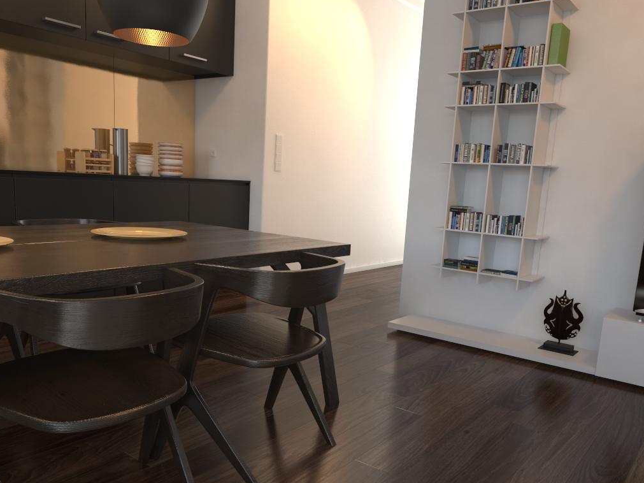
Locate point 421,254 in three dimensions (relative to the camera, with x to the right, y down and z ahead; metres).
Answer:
(0.67, 0.09, 3.81)

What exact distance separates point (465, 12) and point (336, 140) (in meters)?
2.20

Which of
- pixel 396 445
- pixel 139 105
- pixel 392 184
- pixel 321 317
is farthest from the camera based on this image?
pixel 392 184

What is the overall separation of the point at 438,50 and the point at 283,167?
1677 millimetres

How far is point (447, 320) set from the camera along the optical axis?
3704 millimetres

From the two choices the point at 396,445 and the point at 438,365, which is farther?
the point at 438,365

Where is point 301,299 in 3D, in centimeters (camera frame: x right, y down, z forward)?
(-6, 17, 166)

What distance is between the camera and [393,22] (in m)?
5.95

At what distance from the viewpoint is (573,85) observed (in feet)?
10.5

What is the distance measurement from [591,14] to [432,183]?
4.15 ft

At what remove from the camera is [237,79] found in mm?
4754

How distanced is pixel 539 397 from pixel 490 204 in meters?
1.22

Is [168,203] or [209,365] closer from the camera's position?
[209,365]

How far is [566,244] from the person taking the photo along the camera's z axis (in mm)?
3244

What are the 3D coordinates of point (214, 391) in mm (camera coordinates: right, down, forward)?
(-469, 653, 2411)

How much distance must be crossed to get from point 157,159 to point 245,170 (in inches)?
29.9

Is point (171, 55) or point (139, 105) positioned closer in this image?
point (171, 55)

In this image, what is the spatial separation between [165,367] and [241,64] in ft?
12.0

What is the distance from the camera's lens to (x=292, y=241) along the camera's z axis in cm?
231

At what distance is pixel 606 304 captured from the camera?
3128 mm

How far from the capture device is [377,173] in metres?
6.02

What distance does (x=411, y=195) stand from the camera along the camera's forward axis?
3.83 metres

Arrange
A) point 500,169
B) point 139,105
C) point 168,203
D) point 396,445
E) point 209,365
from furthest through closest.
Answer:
point 139,105
point 168,203
point 500,169
point 209,365
point 396,445
